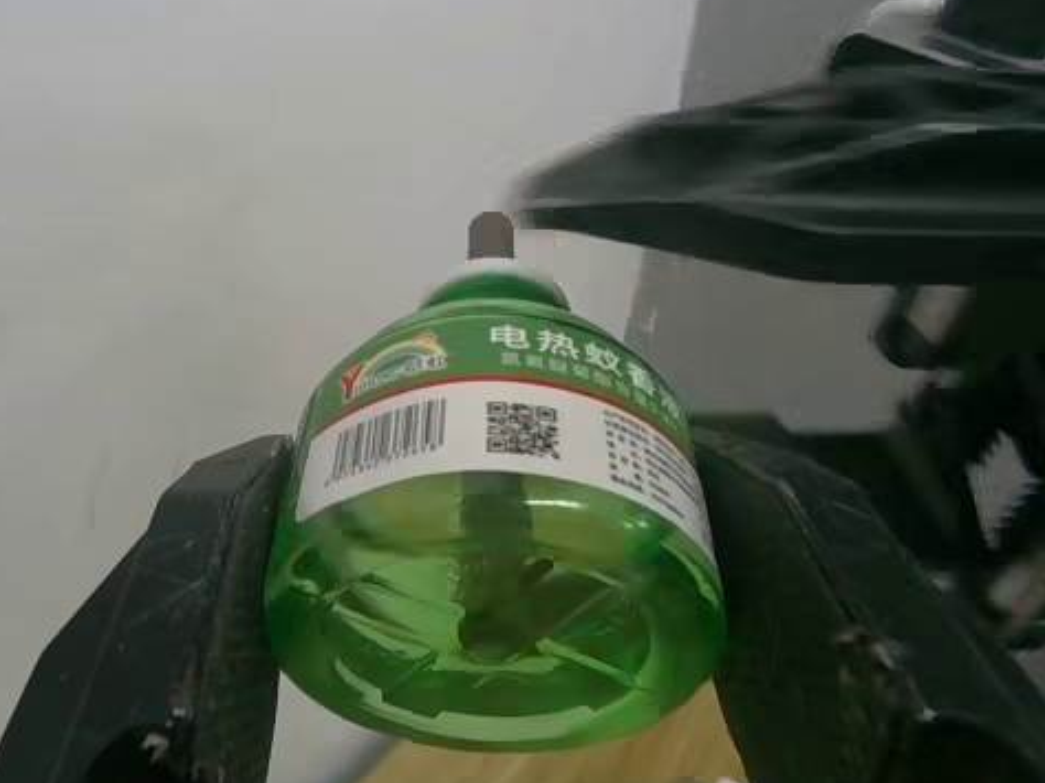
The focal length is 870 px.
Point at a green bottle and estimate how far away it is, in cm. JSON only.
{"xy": [499, 521], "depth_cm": 7.0}
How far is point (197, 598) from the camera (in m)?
0.067
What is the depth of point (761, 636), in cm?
7.4
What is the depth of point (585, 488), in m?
0.070
